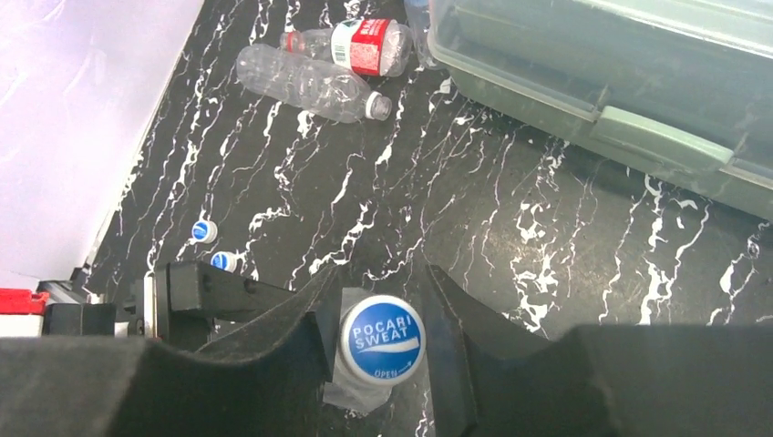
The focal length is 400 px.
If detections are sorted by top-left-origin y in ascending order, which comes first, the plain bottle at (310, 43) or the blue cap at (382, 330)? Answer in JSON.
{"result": "the plain bottle"}

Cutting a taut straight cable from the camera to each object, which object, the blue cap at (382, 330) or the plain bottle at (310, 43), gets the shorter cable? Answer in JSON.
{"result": "the blue cap"}

